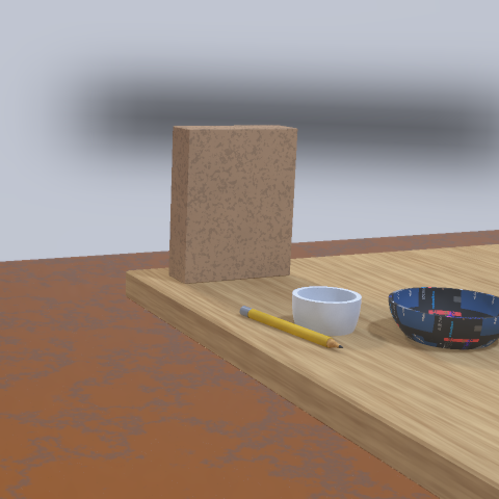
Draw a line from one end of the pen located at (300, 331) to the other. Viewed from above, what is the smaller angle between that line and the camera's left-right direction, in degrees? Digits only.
51

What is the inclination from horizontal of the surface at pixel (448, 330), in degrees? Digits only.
68

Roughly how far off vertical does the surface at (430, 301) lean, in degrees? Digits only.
23

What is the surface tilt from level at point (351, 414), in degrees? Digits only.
90

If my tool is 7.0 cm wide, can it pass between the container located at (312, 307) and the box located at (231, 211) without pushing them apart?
yes

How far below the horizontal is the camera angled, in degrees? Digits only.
11

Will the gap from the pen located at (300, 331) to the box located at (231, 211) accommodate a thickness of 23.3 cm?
no

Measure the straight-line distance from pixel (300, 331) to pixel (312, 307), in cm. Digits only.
2.3

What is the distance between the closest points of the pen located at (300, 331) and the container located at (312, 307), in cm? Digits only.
0.7

